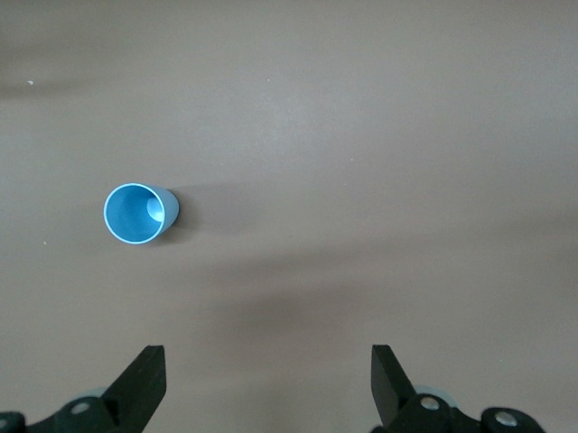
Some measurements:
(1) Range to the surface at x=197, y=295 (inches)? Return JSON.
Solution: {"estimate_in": 22.9}
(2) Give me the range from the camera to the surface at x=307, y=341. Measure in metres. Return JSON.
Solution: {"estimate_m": 0.598}
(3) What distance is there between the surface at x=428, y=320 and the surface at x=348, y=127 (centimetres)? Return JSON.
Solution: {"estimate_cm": 35.3}
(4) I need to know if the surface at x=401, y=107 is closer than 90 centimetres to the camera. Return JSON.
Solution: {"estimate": true}
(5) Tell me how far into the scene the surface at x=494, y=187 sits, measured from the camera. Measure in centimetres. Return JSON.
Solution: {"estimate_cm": 56.6}
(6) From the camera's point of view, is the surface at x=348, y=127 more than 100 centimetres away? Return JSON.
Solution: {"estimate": false}
